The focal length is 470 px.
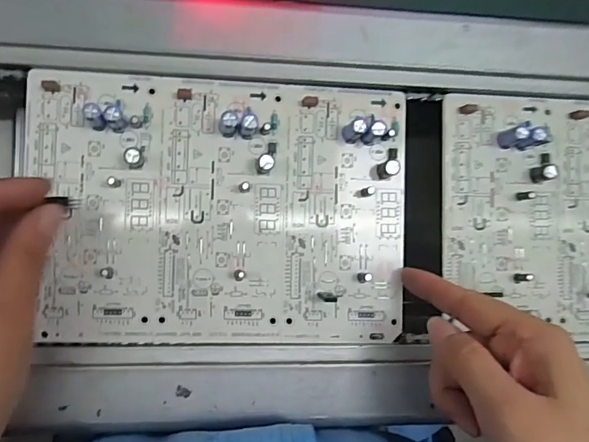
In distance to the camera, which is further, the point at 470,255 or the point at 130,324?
the point at 470,255

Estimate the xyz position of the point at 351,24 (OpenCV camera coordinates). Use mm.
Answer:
(34, -121, 299)

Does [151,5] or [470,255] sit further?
[470,255]

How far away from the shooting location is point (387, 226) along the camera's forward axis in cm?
30.3

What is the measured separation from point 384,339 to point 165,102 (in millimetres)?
198

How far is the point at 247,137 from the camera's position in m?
0.29

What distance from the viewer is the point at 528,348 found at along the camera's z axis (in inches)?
9.13

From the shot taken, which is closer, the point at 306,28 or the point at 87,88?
the point at 87,88

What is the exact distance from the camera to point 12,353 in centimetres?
17.8

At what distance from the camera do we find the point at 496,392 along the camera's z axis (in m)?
0.22

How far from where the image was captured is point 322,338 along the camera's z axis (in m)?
0.29

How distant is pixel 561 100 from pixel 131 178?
0.28 meters

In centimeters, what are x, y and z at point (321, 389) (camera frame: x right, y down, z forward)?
(1.5, 9.9, 27.8)

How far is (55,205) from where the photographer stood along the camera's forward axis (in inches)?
8.16

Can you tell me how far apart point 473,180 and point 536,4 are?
11.7 cm

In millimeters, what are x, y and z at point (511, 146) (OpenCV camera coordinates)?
(137, -47, 318)

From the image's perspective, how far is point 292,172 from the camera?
0.959 ft

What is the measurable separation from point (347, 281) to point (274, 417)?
0.301 ft

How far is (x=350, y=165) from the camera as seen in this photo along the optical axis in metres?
0.30

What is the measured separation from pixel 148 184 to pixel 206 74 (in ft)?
0.25
